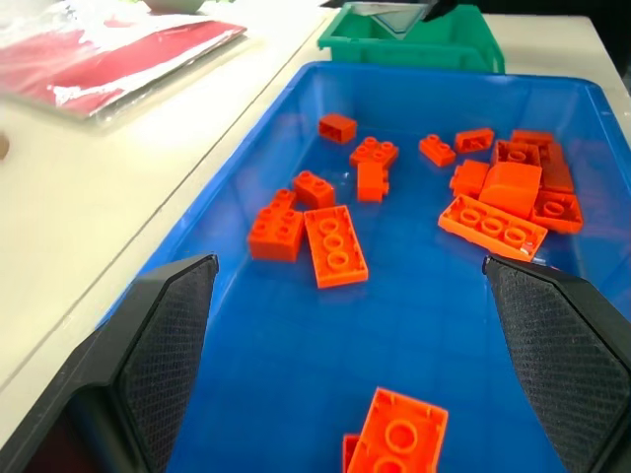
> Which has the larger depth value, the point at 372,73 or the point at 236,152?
point at 372,73
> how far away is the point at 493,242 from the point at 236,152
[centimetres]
17.0
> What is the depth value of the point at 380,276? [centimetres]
23.9
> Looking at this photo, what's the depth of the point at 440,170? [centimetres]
30.6
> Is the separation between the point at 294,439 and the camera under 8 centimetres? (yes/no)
no
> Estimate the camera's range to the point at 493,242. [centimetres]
23.9
